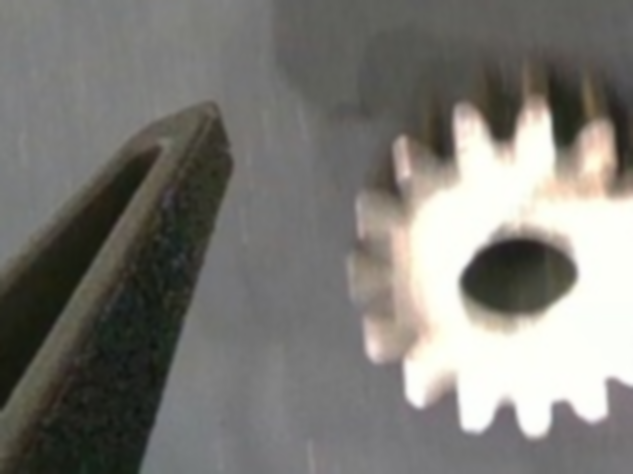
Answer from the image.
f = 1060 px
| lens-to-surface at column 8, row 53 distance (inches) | 6 |
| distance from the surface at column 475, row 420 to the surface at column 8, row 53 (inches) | 3 |
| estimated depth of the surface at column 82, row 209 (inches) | 4 |
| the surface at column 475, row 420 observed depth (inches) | 5 |
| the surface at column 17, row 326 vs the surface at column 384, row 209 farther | surface at column 384, row 209 |
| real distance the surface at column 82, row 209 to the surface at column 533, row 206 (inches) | 2 |
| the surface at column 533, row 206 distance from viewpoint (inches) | 5 |
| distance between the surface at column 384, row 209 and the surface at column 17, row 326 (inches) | 2 |
